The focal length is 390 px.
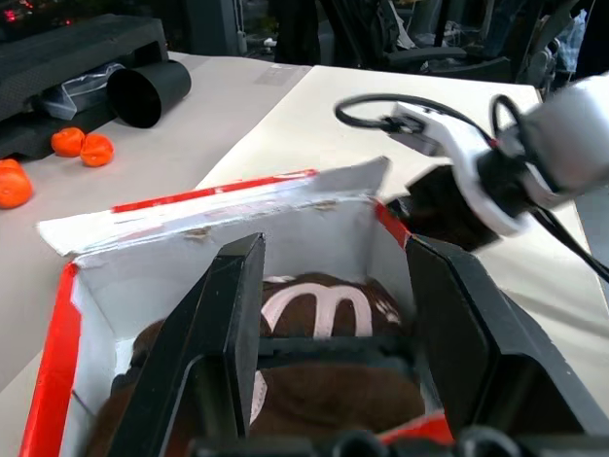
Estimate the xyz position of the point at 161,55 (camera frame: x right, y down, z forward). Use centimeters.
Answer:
(-22.5, -27.3, 59.4)

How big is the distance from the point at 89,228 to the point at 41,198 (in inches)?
8.60

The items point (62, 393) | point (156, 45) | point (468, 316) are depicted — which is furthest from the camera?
point (156, 45)

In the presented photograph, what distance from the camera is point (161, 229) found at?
0.217 metres

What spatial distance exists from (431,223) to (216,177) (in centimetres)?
24.1

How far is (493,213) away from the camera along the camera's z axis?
22.1 centimetres

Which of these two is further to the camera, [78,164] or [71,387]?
[78,164]

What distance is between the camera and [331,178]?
254 millimetres

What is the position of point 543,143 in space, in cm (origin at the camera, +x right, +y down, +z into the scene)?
(13.0, -4.7, 20.6)

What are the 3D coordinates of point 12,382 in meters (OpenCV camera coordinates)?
(-0.183, 0.097, 0.234)

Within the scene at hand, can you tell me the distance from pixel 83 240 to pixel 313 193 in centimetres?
14.1

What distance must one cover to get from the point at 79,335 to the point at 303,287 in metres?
0.119

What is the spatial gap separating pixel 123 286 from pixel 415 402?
0.167 meters

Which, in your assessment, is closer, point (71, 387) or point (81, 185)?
point (71, 387)

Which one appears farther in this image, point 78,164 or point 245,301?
point 78,164

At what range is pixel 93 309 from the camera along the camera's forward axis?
20.6cm

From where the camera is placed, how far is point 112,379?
8.58 inches

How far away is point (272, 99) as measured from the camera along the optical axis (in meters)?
0.578

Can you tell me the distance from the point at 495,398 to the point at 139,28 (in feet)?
2.134

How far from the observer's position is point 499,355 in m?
0.061

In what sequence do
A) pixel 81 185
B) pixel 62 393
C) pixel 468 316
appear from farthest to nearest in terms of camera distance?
pixel 81 185 → pixel 62 393 → pixel 468 316

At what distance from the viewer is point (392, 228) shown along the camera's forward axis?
0.237 m

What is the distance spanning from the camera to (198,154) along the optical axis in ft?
1.481
